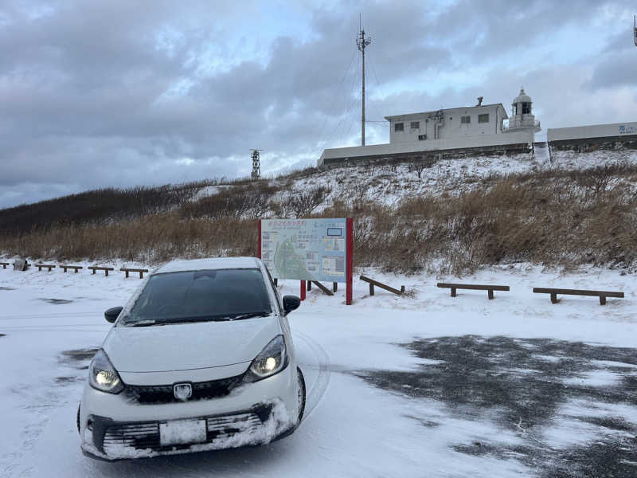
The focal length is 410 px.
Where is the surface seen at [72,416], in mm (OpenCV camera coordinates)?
(-2479, 1788, 4176)

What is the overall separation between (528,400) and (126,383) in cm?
390

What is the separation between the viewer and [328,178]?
32.1m

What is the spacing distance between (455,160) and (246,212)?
53.1 ft

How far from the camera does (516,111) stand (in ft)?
149

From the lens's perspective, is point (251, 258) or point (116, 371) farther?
point (251, 258)

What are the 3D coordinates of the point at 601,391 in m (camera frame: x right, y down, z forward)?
(3.11, 1.68, 4.55)

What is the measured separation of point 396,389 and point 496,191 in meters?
13.1

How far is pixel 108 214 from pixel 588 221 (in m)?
35.0

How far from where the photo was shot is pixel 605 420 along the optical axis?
12.6 feet

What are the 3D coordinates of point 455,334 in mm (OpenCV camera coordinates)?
(2410, 1679, 7301)

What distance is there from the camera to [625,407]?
4090 mm

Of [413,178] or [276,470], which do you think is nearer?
[276,470]

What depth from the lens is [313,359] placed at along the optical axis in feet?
19.4

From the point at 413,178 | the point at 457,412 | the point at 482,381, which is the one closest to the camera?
the point at 457,412

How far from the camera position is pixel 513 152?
30938 millimetres

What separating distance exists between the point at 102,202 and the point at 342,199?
2769 cm

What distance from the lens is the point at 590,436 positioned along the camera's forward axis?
11.6 feet

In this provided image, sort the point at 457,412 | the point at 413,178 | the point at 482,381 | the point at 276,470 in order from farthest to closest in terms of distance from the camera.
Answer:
the point at 413,178 → the point at 482,381 → the point at 457,412 → the point at 276,470

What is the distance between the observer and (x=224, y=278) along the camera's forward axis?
4730mm

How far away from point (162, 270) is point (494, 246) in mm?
9490

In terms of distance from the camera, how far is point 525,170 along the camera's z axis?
25.6 metres

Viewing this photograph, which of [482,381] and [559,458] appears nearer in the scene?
[559,458]
